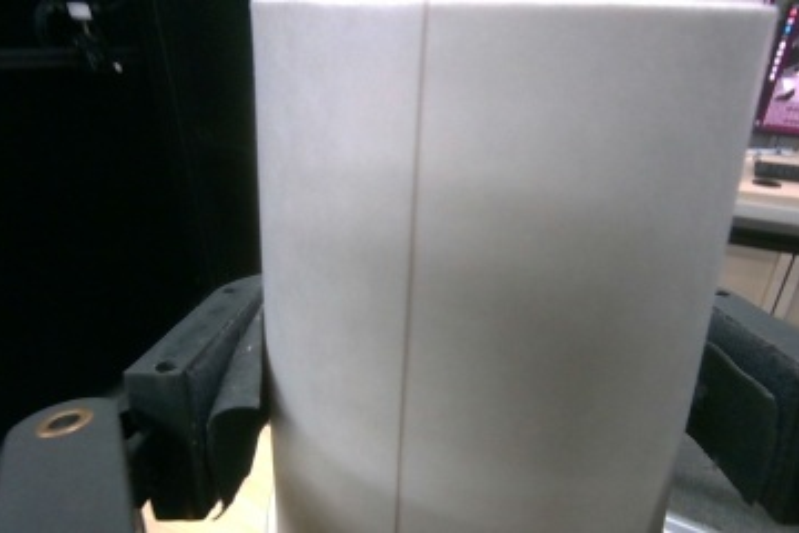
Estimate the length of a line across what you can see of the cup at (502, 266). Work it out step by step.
Physical size ≈ 6.0 cm
Endpoints: (263, 266), (720, 266)
Size in the image = 720 - 263 = 457 px
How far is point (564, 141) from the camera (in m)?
0.05
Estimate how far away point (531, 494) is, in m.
0.06
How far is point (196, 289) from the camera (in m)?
1.44
